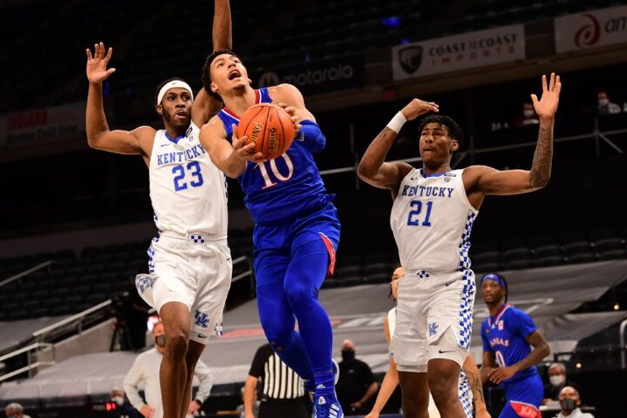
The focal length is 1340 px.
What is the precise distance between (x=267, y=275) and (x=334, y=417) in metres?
0.90

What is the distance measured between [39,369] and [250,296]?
13.6 feet

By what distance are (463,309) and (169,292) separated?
1834mm

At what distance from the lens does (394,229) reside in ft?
27.7

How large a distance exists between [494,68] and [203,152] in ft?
55.5

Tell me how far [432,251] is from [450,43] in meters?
16.4

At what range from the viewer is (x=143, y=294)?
7.72 m

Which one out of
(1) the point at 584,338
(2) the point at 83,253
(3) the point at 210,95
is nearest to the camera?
(3) the point at 210,95

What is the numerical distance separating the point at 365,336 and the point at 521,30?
6.86 metres

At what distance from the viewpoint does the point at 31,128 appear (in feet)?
96.2

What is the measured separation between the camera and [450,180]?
828cm

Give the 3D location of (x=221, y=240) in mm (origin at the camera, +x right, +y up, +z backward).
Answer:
(-532, -183, -7805)

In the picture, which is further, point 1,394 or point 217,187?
point 1,394

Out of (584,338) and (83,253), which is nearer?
(584,338)

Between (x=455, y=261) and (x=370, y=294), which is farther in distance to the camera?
(x=370, y=294)

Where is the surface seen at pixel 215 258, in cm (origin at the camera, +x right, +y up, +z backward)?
(-56, -29, -770)

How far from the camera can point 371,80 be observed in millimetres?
25087

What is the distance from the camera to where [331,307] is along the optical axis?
2174 centimetres

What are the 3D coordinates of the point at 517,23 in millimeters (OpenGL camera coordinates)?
(3596, 3262, -23699)

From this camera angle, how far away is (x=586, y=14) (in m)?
22.8

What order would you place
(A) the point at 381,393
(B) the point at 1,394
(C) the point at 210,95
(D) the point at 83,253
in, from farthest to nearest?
(D) the point at 83,253 > (B) the point at 1,394 > (A) the point at 381,393 > (C) the point at 210,95

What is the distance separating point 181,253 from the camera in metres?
7.64

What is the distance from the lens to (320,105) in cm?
2698
